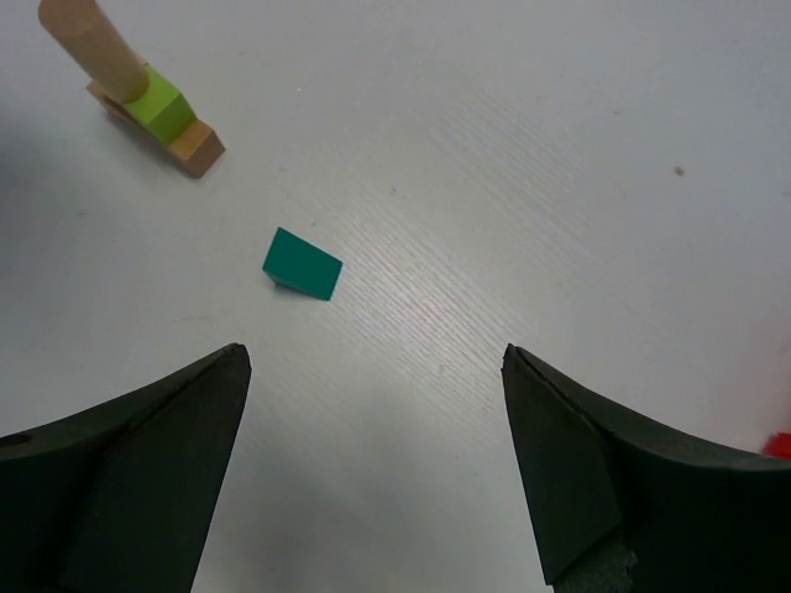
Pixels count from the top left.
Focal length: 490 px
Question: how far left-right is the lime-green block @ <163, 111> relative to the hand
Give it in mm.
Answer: 117 mm left, more or less.

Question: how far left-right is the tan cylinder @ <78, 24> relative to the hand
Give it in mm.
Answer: 129 mm left, more or less.

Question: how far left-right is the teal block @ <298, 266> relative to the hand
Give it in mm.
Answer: 48 mm left, more or less.

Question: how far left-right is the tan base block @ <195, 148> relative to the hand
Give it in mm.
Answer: 109 mm left, more or less.

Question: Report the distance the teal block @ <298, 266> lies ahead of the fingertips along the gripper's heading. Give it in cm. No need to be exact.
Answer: Something like 10 cm.

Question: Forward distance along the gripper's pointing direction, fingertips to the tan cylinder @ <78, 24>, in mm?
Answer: Approx. 137 mm.

